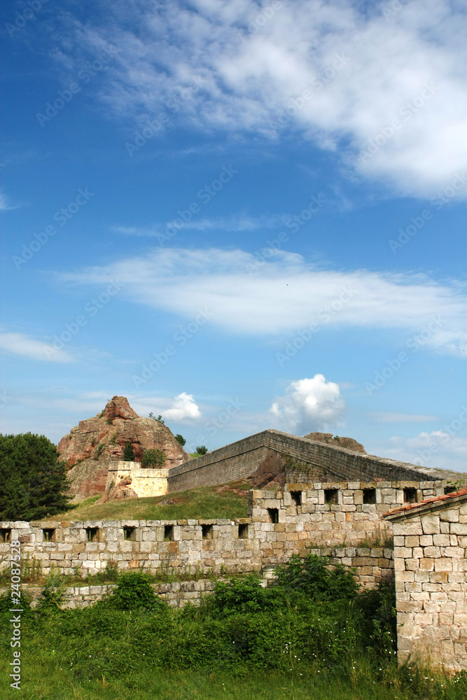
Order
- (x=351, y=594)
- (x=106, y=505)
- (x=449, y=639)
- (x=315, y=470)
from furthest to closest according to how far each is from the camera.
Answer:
(x=106, y=505), (x=315, y=470), (x=351, y=594), (x=449, y=639)

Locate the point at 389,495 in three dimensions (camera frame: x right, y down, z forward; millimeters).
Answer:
(3336, 3119, 11078)

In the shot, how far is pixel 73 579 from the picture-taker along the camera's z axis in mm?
10555

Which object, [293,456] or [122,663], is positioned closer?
[122,663]

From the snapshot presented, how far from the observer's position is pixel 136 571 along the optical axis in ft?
35.0

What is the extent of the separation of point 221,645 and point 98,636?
2.20 metres

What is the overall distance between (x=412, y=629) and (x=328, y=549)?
327 cm

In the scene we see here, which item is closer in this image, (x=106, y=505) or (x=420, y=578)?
(x=420, y=578)

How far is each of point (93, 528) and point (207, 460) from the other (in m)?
24.2

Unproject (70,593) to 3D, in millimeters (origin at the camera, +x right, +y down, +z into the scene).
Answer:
(-3176, 4736, 10094)

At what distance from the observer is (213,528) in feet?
37.0

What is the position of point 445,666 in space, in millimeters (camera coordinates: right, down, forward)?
(3067, 4580, 7496)

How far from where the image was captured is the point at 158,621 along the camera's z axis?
30.5 ft

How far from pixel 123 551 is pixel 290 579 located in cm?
352

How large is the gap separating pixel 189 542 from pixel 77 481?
4301 centimetres

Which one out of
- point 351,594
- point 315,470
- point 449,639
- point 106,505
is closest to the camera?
point 449,639

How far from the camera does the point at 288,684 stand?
25.1ft

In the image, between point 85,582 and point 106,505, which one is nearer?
point 85,582

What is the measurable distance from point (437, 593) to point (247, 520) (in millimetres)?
4536

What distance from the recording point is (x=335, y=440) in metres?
28.5

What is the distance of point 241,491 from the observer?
78.8 feet

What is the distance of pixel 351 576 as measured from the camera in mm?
10391

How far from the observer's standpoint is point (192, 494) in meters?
25.4
